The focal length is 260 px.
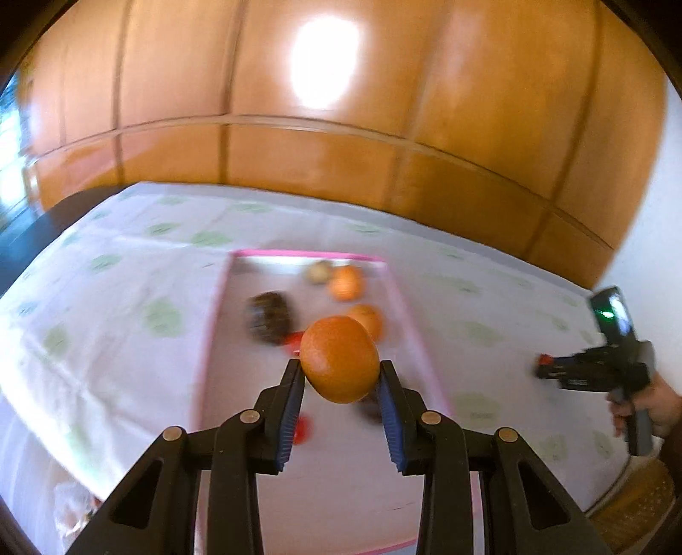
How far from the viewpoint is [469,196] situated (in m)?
0.482

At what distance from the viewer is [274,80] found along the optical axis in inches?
14.32

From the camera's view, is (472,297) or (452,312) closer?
(452,312)

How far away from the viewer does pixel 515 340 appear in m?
0.315

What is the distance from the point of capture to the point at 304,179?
1.655 feet

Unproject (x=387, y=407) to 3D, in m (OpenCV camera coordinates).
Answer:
(0.018, 0.041, 0.092)

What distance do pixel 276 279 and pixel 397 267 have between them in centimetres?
17.8

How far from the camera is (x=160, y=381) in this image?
18.3cm

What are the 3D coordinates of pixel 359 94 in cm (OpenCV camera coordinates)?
(3.7, -37.4, 37.7)

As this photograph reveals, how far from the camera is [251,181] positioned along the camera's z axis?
513mm

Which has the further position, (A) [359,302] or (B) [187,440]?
(A) [359,302]

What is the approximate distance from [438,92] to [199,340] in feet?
1.782

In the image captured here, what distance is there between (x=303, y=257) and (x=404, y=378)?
0.176 m

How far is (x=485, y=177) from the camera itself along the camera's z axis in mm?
447

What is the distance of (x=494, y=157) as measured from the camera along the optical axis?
0.411m

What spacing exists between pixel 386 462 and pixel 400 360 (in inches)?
4.08

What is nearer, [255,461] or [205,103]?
[255,461]
